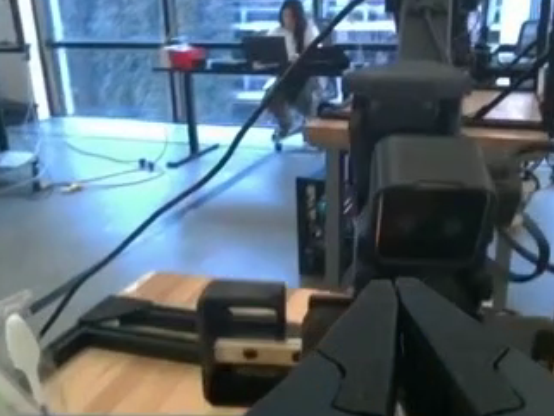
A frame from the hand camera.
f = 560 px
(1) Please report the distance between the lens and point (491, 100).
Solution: Depth: 1.953 m.
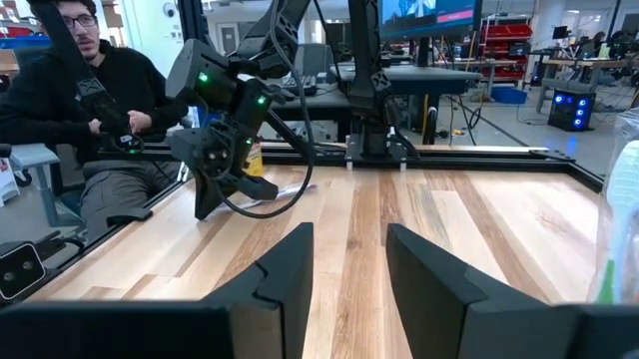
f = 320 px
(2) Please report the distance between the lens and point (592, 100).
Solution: Depth: 3.871 m.
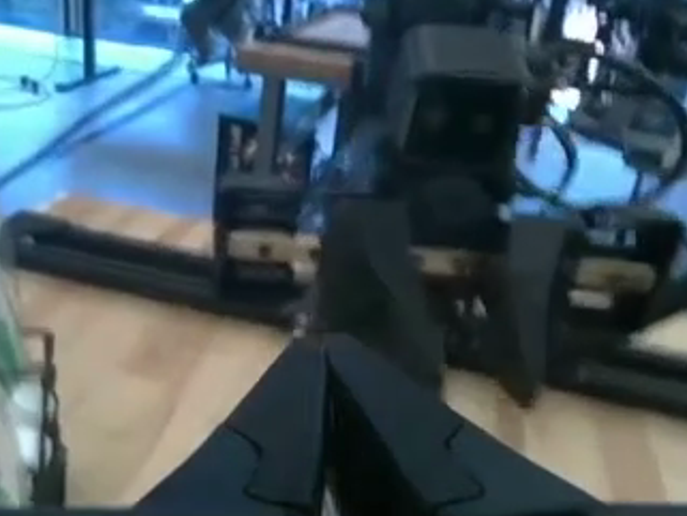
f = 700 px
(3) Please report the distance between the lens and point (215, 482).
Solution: Depth: 0.061 m.
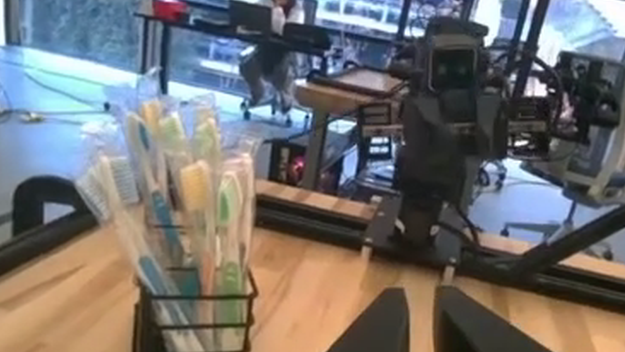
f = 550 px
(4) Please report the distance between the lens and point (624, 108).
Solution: Depth: 2.029 m.
